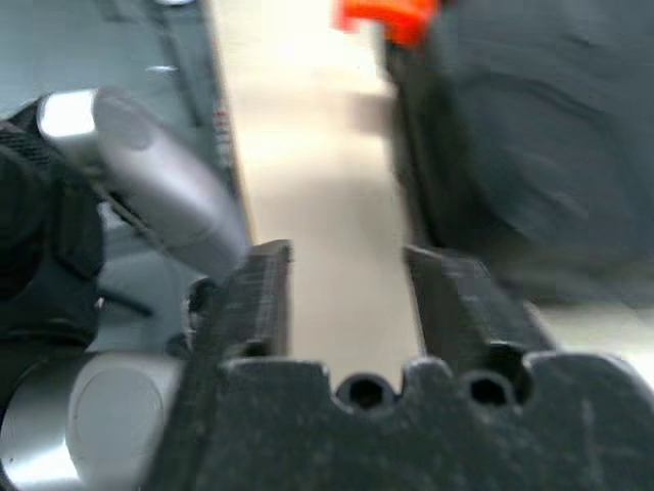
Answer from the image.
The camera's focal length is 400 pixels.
Looking through the camera, the spot at (609, 138) is about 16 cm away.
The spot at (488, 155) and the spot at (623, 219) are 5 cm apart.
In the comparison between the spot at (623, 219) and the spot at (252, 177), the closer to the camera is the spot at (623, 219).
From the viewpoint of this photo, the spot at (488, 155) is 16 cm away.
The camera's distance to the spot at (174, 454) comes out to 6 cm.
The spot at (624, 144) and the spot at (174, 454) sit about 18 cm from each other.
